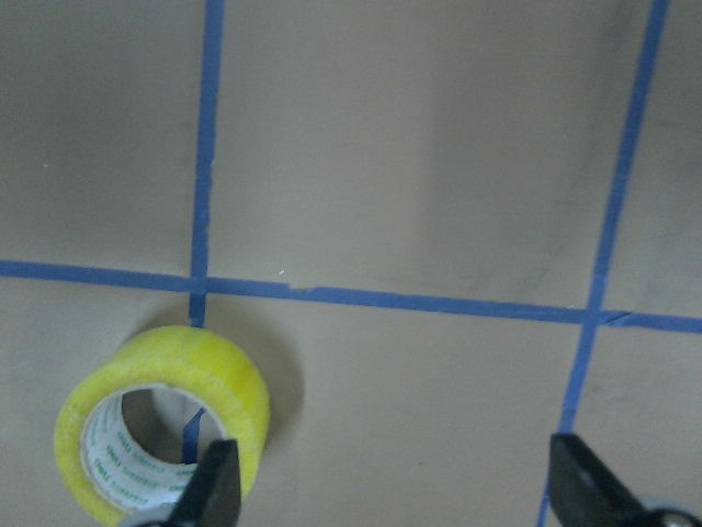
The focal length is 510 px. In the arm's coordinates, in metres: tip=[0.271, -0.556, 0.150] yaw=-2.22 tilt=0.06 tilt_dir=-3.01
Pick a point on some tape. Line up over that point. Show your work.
Tape: at (115, 480)
Where the gripper would land: (364, 323)
Offset right in the picture ≈ -0.147 m
Offset up in the picture ≈ -0.081 m
Picture right, in the arm's axes = (cos(yaw), sin(yaw)) = (cos(-2.22), sin(-2.22)) = (-0.605, -0.797)
Picture up, in the arm's axes = (-sin(yaw), cos(yaw)) = (0.797, -0.605)
Move = offset right × picture right + offset up × picture up = -0.147 × (-0.605, -0.797) + (-0.081) × (0.797, -0.605) = (0.024, 0.166) m
Target = tip + move = (0.271, -0.556) + (0.024, 0.166) = (0.295, -0.390) m
Distance to move = √(0.024² + 0.166²) = 0.168 m
Lined up to begin with (within 0.02 m)? 0.168 ≥ 0.02, so no
